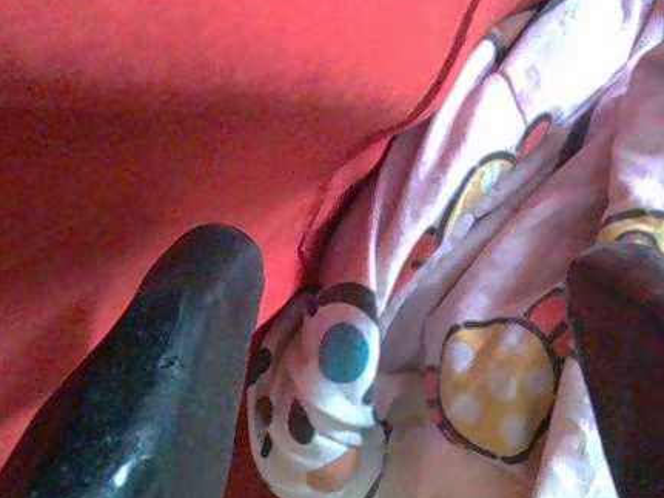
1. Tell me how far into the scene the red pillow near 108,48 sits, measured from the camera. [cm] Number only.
9.2
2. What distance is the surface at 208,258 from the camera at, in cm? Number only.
8.6
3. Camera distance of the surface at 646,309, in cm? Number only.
7.6
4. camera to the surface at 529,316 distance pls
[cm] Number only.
27.8
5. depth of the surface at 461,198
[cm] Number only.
29.2
